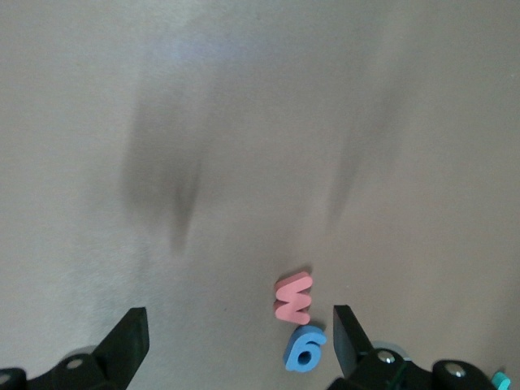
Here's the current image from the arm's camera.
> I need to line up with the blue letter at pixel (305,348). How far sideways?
Maybe 4.2 centimetres right.
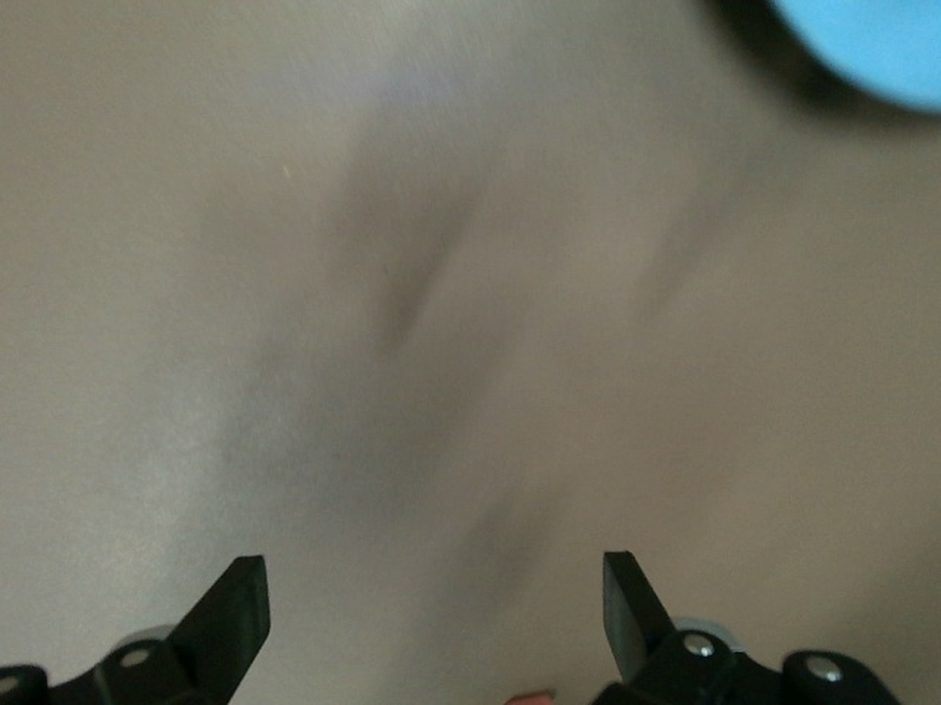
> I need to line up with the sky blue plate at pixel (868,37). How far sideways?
Maybe 14.0 centimetres right.
